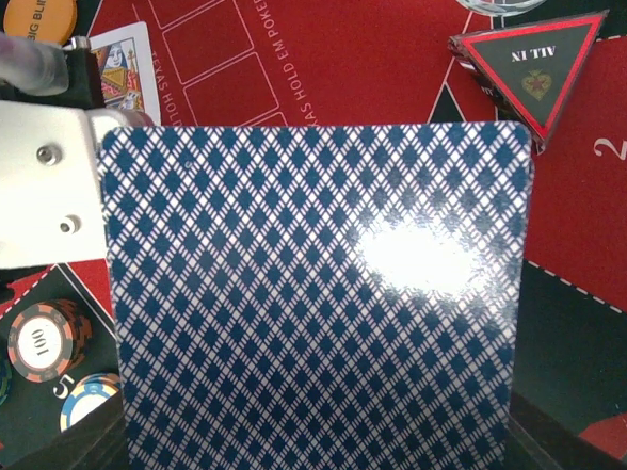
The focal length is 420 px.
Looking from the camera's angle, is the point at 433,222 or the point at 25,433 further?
the point at 25,433

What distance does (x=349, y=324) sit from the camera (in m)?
0.062

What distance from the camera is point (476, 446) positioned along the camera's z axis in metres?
0.065

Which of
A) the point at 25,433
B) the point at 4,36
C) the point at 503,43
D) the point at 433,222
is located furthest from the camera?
the point at 25,433

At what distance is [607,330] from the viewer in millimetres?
185

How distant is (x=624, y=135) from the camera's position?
190 millimetres

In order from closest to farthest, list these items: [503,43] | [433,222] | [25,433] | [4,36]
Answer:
[433,222], [4,36], [503,43], [25,433]

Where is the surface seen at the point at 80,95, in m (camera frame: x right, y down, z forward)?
(-0.061, -0.036, 0.106)

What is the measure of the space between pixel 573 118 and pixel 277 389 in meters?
0.196

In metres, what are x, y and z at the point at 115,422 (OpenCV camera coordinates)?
(-0.031, 0.029, 0.064)

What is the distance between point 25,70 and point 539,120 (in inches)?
7.52

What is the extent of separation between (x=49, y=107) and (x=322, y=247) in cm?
8.7

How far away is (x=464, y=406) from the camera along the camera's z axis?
0.064 meters

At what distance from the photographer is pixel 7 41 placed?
0.084m

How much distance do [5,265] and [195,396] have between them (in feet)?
0.276

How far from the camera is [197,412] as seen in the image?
64 millimetres

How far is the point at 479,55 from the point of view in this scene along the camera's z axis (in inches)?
7.58

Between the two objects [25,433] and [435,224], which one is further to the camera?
[25,433]

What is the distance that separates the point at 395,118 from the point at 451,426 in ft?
0.553

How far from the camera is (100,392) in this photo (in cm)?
20.7

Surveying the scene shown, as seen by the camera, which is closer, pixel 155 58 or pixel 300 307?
pixel 300 307

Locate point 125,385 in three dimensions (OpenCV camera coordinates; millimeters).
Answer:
(-29, 23, 63)

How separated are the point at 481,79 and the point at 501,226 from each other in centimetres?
16.3
